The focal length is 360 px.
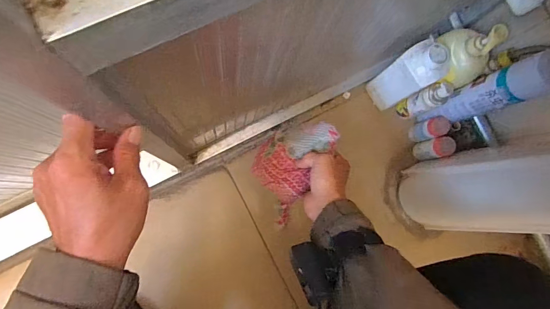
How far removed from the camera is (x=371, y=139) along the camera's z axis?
33.19 inches

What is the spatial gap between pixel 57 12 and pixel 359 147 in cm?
74.8

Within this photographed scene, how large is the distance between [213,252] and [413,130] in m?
0.526

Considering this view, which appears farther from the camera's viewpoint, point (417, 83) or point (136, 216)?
point (417, 83)

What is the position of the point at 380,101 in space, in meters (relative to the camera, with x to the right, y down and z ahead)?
(0.237, -0.119, 0.807)

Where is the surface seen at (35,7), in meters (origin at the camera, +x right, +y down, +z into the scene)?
(-0.103, -0.063, 0.156)

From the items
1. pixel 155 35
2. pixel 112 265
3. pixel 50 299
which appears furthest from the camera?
pixel 112 265

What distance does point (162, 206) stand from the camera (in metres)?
0.770

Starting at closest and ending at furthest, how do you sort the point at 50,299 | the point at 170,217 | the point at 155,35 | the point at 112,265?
the point at 155,35, the point at 50,299, the point at 112,265, the point at 170,217

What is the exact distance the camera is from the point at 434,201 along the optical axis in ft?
2.423

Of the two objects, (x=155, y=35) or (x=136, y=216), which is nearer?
(x=155, y=35)

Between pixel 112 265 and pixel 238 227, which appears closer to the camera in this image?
pixel 112 265

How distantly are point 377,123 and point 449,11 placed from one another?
26.9 cm

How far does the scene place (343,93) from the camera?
0.835m

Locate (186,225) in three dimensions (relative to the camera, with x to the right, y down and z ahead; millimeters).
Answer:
(-190, 154, 777)

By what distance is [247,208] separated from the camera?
790 millimetres

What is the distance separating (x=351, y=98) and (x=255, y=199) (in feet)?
1.064

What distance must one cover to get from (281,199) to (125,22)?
0.424 m

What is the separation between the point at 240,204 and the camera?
31.18 inches

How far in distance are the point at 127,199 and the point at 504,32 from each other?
2.013ft

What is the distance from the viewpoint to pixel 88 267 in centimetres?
25.8

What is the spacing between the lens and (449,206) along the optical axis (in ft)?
2.318

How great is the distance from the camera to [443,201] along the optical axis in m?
0.715
